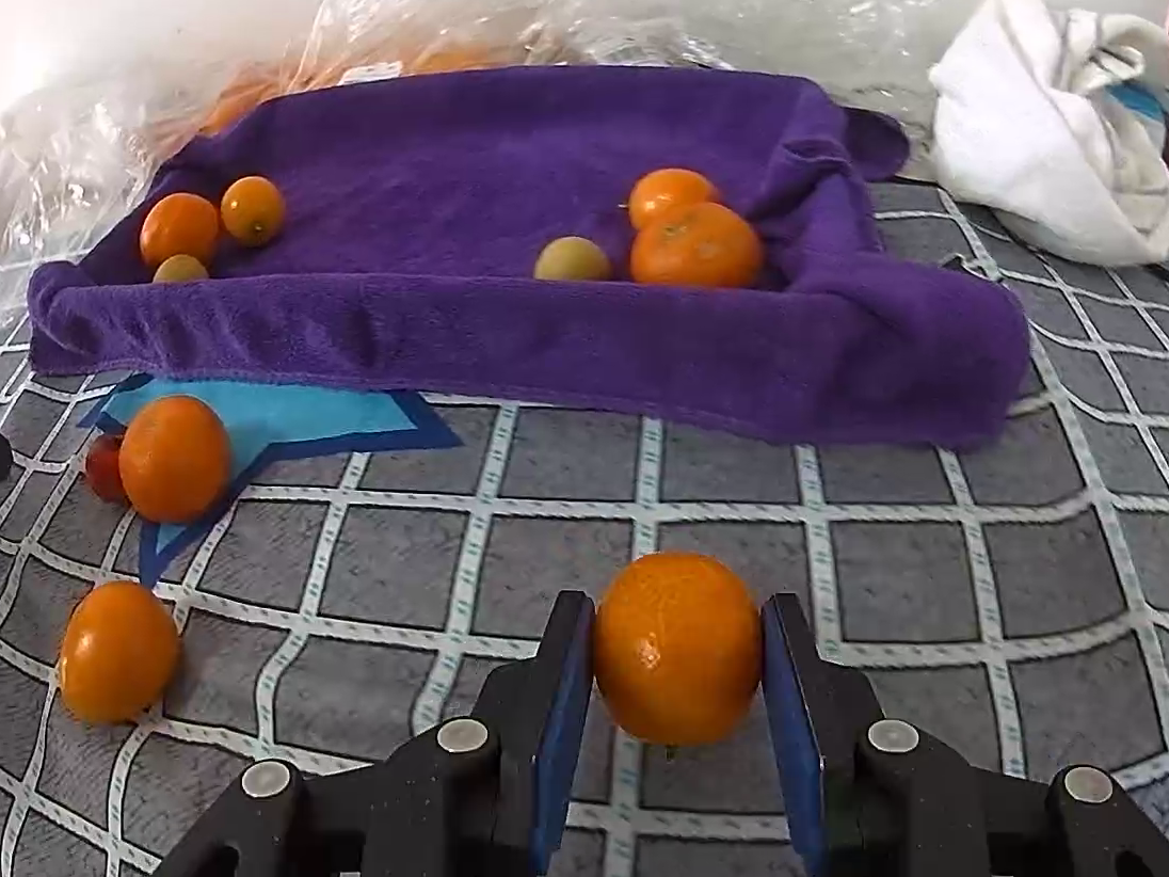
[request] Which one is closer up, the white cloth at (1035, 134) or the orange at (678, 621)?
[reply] orange
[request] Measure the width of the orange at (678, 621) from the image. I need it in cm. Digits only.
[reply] 3
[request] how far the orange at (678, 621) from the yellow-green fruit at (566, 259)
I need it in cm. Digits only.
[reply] 14
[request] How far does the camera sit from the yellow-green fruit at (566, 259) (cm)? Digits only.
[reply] 20
